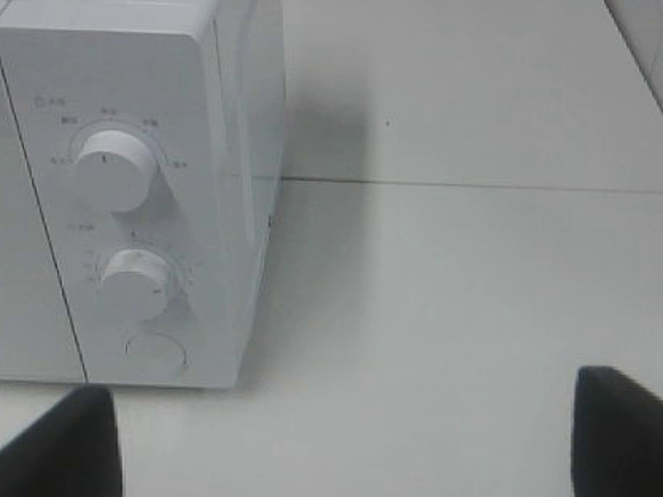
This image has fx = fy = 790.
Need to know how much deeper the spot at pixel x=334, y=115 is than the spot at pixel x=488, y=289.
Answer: 178 millimeters
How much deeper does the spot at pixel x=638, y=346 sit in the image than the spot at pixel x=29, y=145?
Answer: 167 millimeters
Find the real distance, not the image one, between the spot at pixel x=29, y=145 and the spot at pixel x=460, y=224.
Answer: 363 millimeters
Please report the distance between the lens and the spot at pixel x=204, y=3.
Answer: 366 millimeters
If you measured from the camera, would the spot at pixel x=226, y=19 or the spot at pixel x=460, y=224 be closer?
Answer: The spot at pixel x=226, y=19
